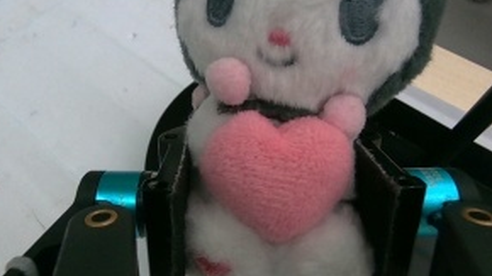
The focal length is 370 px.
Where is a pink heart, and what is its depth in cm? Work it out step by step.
Position in the image: (279, 173)
Edges: (228, 122), (329, 209)
Span in pixels = √((329 − 228)² + (209 − 122)²) = 133 px
True span ≈ 2.2 cm
Depth = focal length × true span / span in pixels = 370 × 2.2 / 133 = 6.1 cm
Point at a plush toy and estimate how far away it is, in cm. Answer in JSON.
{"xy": [292, 148], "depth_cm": 5.8}
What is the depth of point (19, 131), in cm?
26.9
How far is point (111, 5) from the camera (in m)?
0.336
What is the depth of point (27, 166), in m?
0.253
